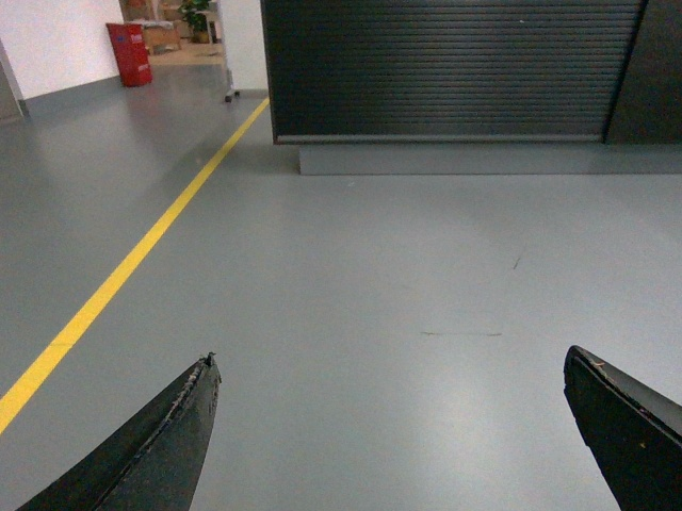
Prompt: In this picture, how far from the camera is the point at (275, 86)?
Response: 1615 millimetres

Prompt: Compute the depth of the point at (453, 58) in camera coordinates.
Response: 1545 millimetres

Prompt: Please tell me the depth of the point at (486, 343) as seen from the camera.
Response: 1024 millimetres

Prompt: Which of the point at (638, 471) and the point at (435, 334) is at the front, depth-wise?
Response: the point at (638, 471)

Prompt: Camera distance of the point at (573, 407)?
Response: 95 millimetres

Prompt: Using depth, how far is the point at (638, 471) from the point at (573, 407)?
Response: 20 millimetres

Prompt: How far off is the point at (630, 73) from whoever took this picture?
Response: 1576 millimetres

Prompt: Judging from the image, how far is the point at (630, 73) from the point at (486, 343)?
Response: 1272 millimetres

